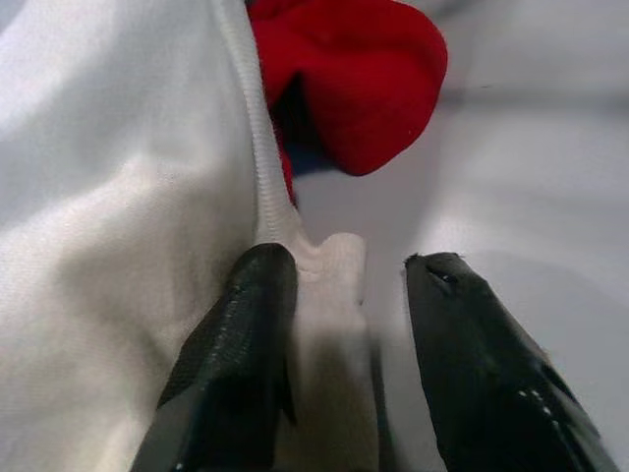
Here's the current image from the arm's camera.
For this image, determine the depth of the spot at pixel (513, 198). Looks like 0.120 meters.
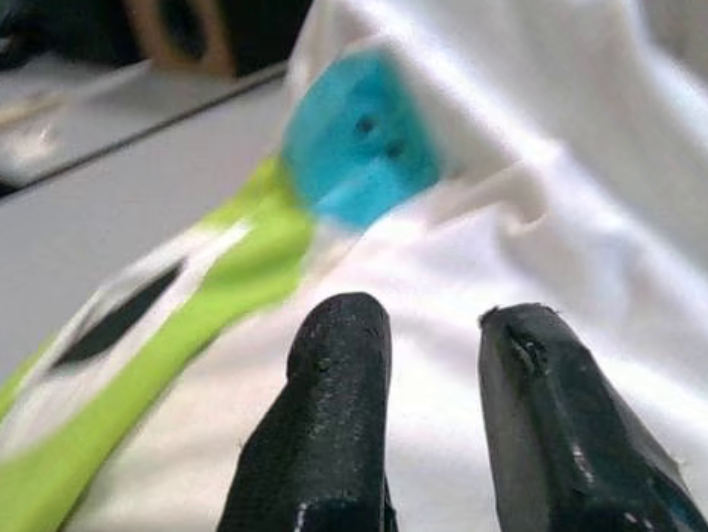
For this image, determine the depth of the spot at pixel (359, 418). Looks like 0.067 meters.
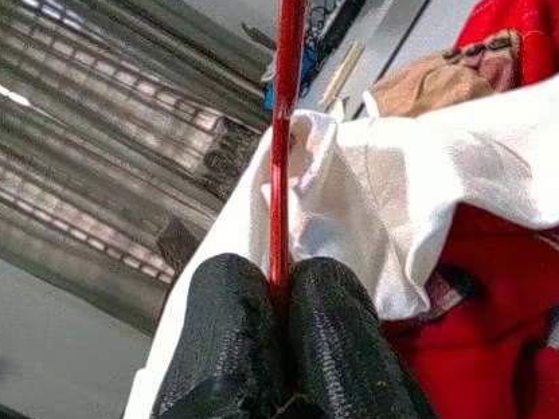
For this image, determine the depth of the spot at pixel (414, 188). Looks like 0.206 meters.
